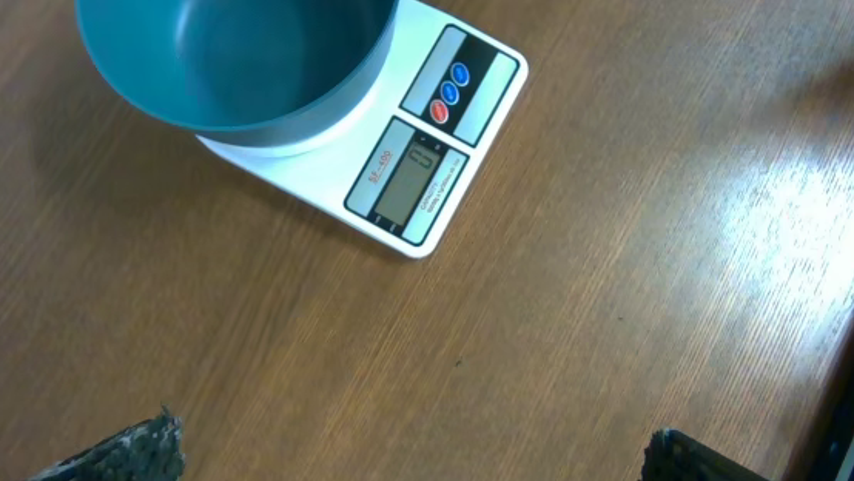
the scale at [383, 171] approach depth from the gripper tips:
9 inches
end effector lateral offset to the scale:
1 inch left
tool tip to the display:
10 inches
